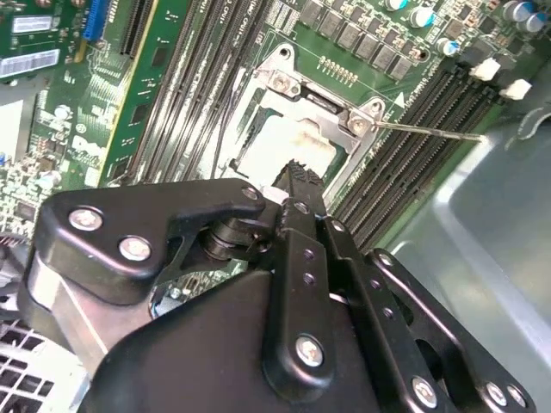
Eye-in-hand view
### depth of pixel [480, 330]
Seen from the camera, pixel [480, 330] lies at a depth of 14.6 centimeters.

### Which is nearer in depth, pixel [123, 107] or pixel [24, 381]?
Comparing how far pixel [123, 107] and pixel [24, 381] are from the camera, the nearer is pixel [123, 107].

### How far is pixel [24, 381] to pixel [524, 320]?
The direct distance between pixel [24, 381] and pixel [524, 320] works out to 29.0 centimeters.

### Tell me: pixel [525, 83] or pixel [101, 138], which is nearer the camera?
Out of pixel [525, 83] and pixel [101, 138], closest to the camera is pixel [525, 83].

